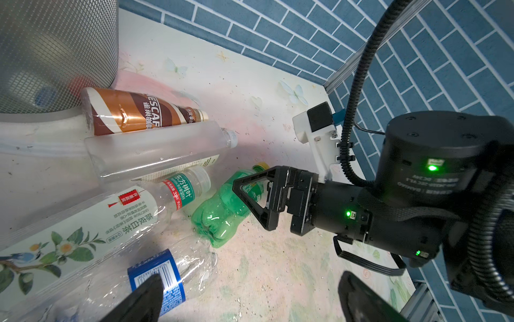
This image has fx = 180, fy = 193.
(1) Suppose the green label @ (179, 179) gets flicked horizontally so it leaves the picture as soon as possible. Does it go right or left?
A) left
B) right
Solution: A)
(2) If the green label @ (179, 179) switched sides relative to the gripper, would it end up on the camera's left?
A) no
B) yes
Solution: A)
